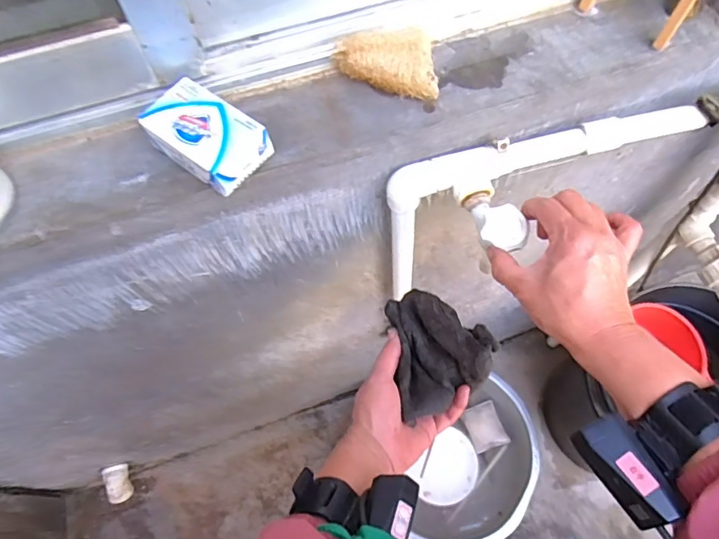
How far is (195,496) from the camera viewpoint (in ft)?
4.195

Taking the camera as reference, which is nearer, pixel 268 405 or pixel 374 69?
pixel 374 69

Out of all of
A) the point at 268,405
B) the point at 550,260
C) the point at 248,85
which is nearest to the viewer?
the point at 550,260

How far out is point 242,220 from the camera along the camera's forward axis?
0.523m

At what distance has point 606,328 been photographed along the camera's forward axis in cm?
37.9

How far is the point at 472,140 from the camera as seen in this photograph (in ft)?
1.744

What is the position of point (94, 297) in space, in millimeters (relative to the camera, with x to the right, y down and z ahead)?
(-285, 30, 557)

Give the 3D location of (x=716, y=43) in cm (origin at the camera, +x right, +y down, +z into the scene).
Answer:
(37.0, -23.4, 53.6)

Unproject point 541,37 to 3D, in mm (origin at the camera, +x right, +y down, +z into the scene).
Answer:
(188, -240, 535)

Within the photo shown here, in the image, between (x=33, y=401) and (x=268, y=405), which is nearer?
(x=33, y=401)

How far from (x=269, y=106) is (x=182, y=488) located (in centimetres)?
110.9

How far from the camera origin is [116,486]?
3.926 ft

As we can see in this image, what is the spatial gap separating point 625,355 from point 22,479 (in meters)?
1.183

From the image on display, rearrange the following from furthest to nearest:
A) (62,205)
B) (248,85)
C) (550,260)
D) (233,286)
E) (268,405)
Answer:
1. (268,405)
2. (233,286)
3. (248,85)
4. (62,205)
5. (550,260)

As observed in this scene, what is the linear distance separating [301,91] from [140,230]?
0.206 metres

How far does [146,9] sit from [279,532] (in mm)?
413

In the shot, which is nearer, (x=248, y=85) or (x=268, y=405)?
(x=248, y=85)

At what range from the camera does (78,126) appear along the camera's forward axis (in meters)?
0.490

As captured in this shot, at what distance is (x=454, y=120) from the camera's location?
1.618ft

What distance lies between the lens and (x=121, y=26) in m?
0.431

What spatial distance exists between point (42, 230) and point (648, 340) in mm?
504

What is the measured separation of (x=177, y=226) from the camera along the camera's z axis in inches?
19.50

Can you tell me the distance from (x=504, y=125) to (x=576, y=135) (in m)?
0.074
